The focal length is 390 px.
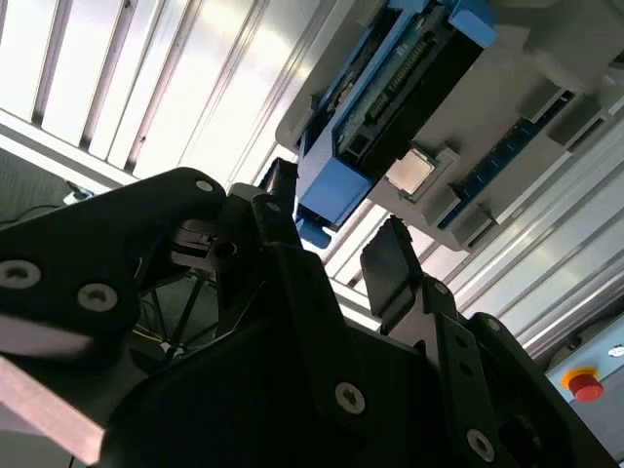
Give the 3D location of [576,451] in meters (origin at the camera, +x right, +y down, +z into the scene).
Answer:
(0.057, 0.047, 0.083)

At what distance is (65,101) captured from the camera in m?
0.312

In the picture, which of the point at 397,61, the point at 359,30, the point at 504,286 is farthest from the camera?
the point at 504,286

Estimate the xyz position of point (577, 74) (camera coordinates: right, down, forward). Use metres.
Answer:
(0.109, -0.064, 0.156)

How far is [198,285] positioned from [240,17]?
1.228m

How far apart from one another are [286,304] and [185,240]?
37 millimetres

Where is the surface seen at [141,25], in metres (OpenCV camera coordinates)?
(-0.124, -0.152, 0.282)

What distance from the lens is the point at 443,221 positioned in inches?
12.86

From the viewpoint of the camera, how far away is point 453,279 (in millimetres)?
398

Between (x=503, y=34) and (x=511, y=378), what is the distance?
0.536 ft

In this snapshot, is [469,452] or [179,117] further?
[179,117]

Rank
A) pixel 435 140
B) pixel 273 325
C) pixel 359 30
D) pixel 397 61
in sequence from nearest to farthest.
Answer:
1. pixel 273 325
2. pixel 397 61
3. pixel 359 30
4. pixel 435 140

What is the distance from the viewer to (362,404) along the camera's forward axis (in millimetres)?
64

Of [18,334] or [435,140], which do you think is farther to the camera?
[435,140]

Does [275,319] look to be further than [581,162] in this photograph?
No

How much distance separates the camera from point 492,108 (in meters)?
0.298

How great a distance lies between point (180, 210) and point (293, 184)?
0.053 m

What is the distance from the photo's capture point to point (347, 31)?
273 millimetres

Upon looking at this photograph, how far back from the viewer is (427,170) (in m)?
0.314

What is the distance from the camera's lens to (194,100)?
0.309 metres

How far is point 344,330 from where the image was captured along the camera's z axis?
7.8 centimetres

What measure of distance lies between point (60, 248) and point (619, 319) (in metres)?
0.478

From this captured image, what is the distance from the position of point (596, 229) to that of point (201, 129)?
0.373 metres
